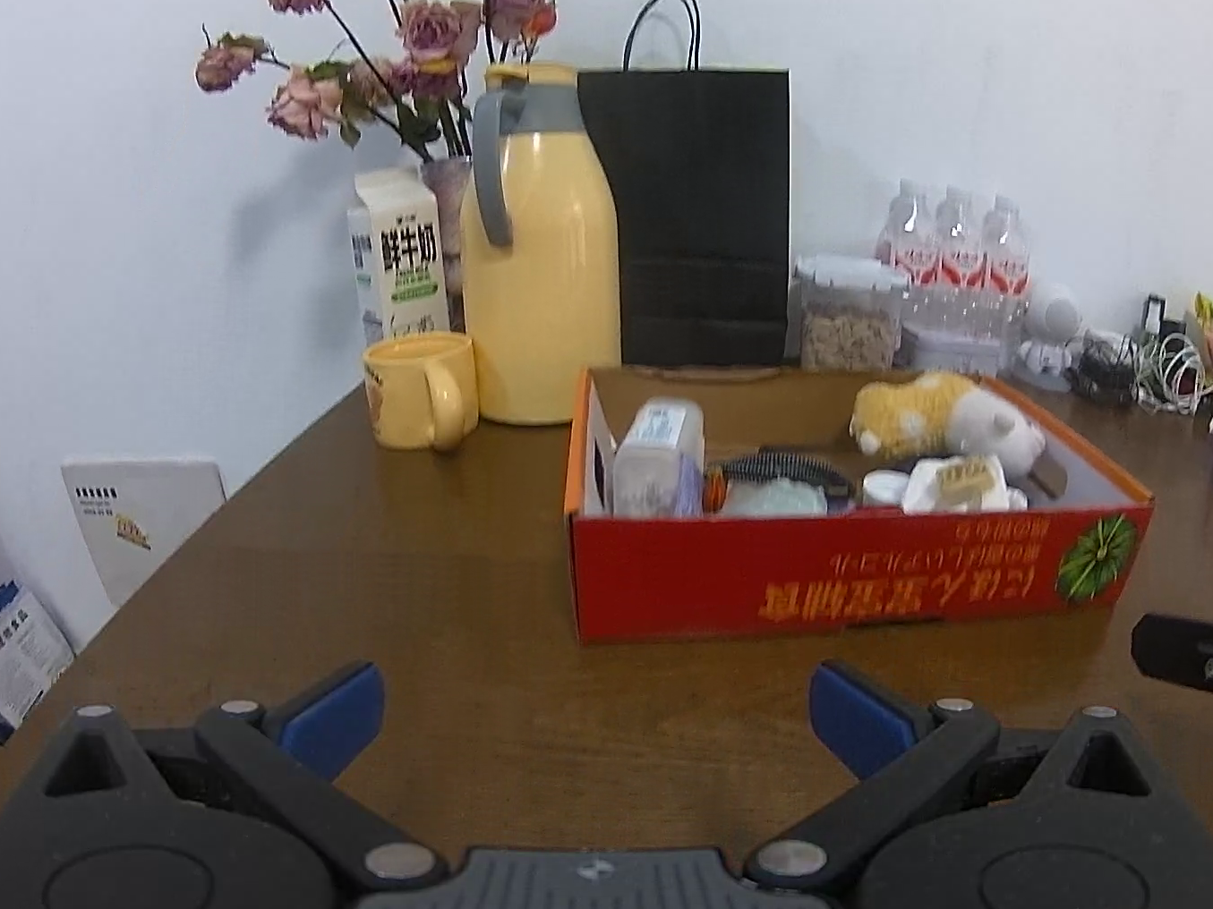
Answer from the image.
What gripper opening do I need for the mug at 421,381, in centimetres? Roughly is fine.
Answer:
Approximately 9 cm.
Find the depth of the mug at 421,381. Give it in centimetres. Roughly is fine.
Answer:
That's 50 cm.
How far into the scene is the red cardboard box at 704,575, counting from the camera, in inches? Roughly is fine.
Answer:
About 12 in from the camera.
